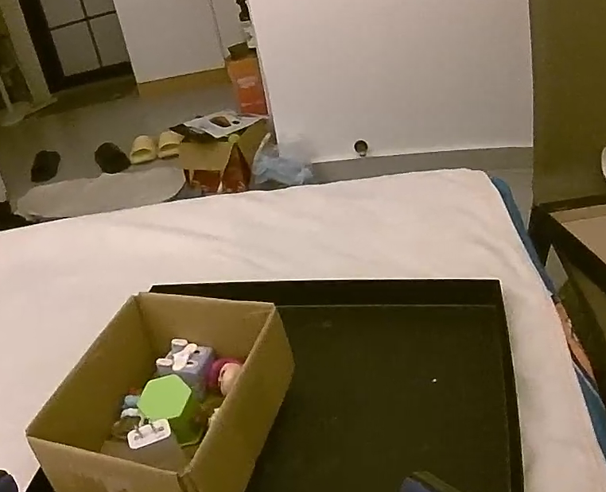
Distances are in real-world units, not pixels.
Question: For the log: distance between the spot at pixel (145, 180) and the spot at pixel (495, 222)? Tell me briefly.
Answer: Straight line: 152.7 centimetres.

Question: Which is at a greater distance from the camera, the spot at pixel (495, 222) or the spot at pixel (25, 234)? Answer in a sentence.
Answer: The farther one is the spot at pixel (25, 234).

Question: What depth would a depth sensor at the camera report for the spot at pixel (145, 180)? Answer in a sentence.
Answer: The spot at pixel (145, 180) sits about 203.9 centimetres away.

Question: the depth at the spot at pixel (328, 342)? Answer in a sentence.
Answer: I'd estimate 61.6 centimetres.

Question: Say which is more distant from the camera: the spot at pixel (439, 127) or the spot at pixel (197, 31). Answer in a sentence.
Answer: The spot at pixel (197, 31) lies farther out.

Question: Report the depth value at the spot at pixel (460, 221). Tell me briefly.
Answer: Estimated at 77.7 centimetres.

